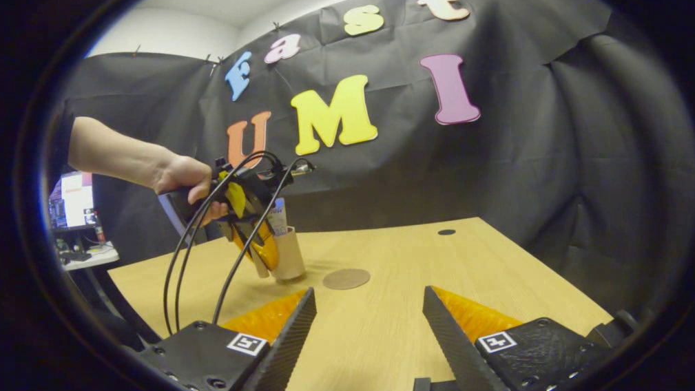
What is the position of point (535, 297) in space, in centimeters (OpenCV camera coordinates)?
(23.8, 15.4, 17.7)

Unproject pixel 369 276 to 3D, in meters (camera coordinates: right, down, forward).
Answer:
(0.039, 0.175, 0.396)

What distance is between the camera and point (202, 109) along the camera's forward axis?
50.36 inches

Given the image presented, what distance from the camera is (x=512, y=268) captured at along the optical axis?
0.278 m

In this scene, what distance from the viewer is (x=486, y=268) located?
0.311 metres

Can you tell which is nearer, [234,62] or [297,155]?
[297,155]

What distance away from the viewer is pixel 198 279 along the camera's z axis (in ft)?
1.383

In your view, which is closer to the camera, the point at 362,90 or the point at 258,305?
the point at 258,305

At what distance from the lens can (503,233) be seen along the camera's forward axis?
61.0 centimetres

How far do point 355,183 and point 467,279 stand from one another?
58.2 centimetres

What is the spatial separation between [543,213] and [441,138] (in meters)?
0.468

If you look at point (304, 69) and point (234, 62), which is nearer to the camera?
point (304, 69)

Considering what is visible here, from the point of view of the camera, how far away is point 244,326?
8.9 centimetres

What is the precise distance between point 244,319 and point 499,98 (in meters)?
0.858

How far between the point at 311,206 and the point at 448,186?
0.530 m

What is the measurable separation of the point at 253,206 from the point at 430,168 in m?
0.584

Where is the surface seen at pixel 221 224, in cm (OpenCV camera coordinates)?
(-22.7, 5.9, 35.0)

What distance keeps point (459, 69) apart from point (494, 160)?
0.384 m

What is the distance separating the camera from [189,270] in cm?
48.5

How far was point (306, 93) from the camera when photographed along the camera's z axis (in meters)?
0.895

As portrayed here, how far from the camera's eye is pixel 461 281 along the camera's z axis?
11.69 inches

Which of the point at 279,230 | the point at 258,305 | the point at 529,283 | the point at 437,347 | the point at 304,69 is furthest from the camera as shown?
the point at 304,69

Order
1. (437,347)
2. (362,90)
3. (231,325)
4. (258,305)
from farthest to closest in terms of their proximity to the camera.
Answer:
(362,90)
(258,305)
(437,347)
(231,325)
